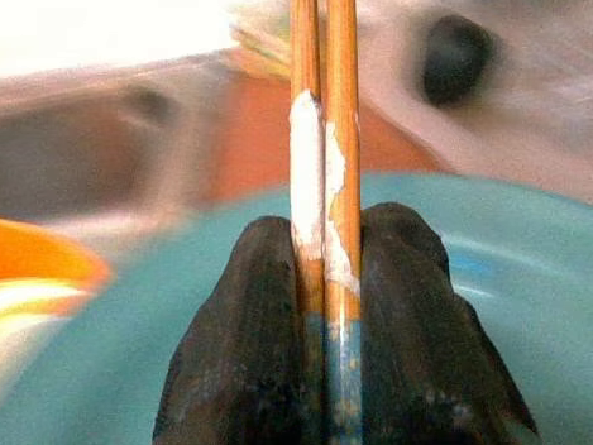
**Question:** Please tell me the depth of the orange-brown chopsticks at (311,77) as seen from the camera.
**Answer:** Looks like 0.096 m.

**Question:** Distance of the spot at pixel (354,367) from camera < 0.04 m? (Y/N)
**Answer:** N

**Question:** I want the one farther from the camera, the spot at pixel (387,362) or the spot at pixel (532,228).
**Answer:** The spot at pixel (532,228) is further away.

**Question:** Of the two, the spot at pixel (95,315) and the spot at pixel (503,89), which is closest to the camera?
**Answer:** The closer one is the spot at pixel (95,315).

